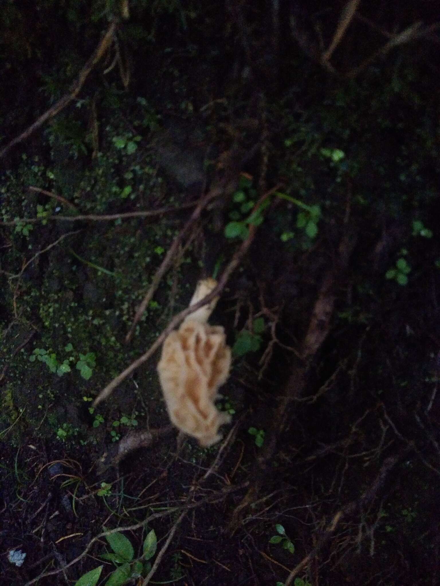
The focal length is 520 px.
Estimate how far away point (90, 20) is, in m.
0.31
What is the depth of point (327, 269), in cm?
29.7
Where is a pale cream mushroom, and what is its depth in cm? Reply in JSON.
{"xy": [196, 371], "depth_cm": 27.6}
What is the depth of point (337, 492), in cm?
35.4
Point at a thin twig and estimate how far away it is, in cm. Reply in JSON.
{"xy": [188, 310], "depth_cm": 28.7}
